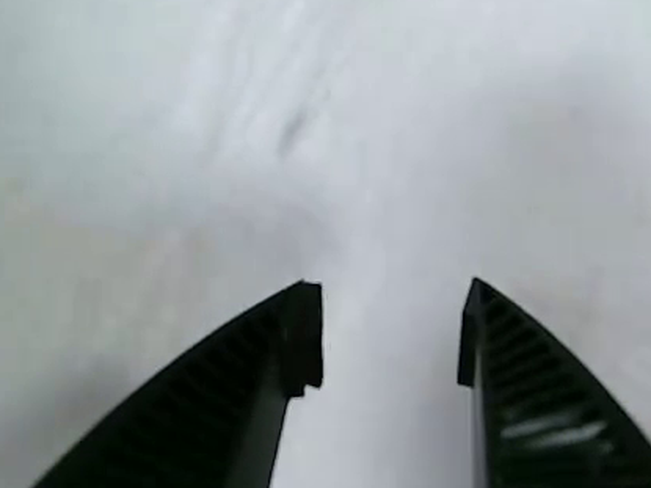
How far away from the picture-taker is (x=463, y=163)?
0.184 meters

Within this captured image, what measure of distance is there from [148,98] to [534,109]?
0.103 m

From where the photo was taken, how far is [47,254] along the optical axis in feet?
0.565

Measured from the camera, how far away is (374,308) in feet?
0.563

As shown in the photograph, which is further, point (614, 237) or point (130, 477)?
point (614, 237)

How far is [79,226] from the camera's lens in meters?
0.175

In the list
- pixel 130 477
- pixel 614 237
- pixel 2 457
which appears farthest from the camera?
pixel 614 237

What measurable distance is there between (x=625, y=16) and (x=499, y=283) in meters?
0.091

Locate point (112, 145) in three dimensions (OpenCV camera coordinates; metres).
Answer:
(-0.054, -0.025, 0.181)

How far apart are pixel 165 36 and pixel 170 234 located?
56 mm

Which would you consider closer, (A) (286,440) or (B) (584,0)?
(A) (286,440)

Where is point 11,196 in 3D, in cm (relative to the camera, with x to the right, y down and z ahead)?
(-7.6, -1.2, 17.6)

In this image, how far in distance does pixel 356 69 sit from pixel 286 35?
0.072ft

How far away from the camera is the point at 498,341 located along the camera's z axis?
115mm

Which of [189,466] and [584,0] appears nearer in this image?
[189,466]

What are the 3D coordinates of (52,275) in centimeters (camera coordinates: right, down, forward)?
(-6.4, 0.7, 17.1)

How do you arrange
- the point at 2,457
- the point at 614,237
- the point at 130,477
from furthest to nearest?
the point at 614,237 > the point at 2,457 > the point at 130,477

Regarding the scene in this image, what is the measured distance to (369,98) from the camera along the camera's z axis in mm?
188

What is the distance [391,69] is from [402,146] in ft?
0.076

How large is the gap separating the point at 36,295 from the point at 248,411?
0.090m

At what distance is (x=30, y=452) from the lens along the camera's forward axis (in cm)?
16.0

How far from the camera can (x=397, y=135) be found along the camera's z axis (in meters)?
0.185

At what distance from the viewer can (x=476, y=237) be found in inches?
7.00
